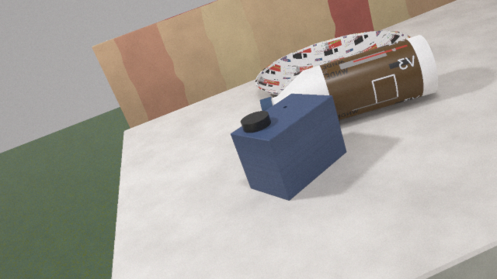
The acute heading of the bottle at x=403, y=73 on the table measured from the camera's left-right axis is 1°.
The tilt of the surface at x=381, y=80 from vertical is 14°.
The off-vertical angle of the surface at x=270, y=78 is 61°.
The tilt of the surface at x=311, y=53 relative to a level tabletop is 30°.
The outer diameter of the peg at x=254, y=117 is 2.6 cm.
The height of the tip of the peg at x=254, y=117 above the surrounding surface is 0.9 cm.
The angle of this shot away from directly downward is 67°.
